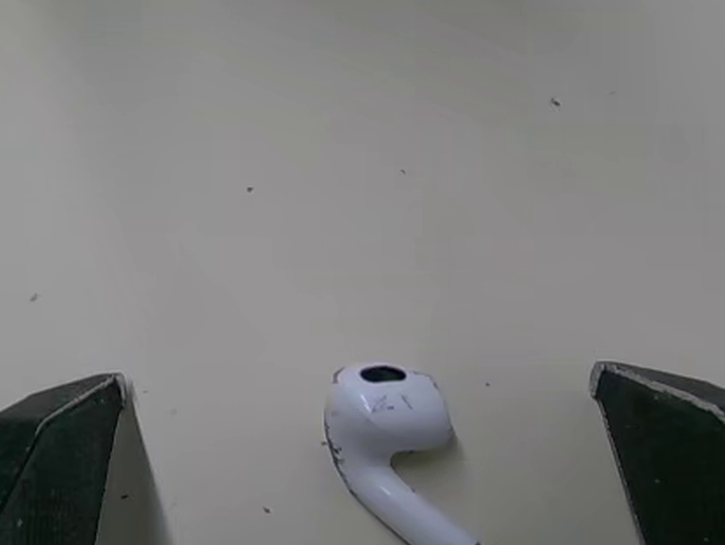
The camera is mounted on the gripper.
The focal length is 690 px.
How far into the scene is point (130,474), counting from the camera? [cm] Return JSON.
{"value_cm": 9.3}
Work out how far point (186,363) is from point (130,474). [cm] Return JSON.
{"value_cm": 1.8}
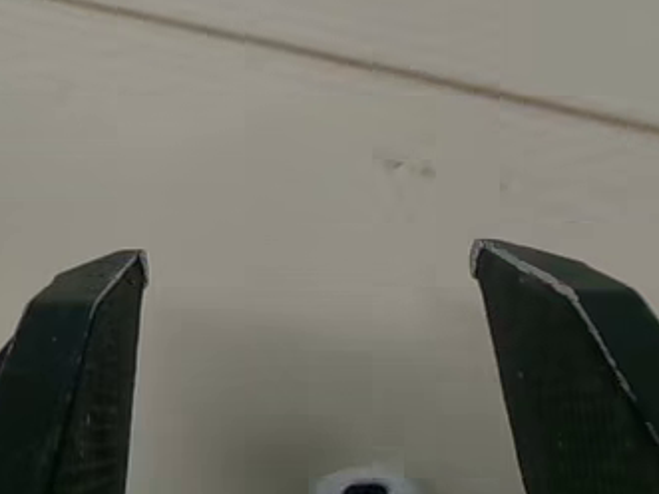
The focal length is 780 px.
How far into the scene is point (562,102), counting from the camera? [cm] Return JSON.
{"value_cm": 16.3}
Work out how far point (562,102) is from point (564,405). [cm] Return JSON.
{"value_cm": 9.9}
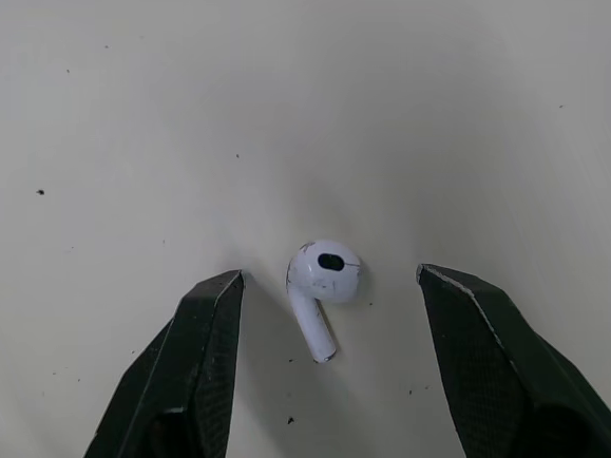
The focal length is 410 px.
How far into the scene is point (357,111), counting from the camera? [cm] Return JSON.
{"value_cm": 10.2}
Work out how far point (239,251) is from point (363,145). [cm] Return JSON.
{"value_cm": 4.1}
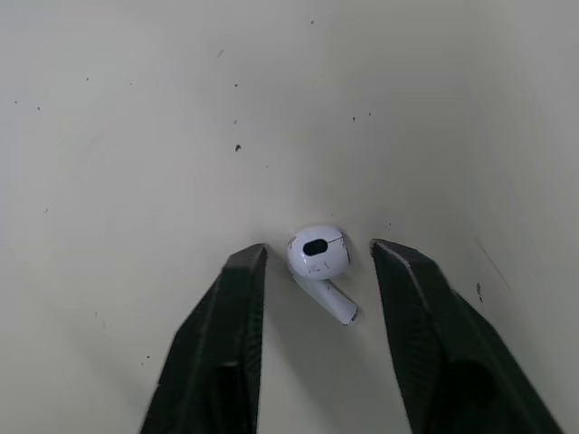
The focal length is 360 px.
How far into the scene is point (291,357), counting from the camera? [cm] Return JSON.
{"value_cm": 10.5}
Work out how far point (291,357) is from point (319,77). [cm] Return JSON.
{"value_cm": 8.1}
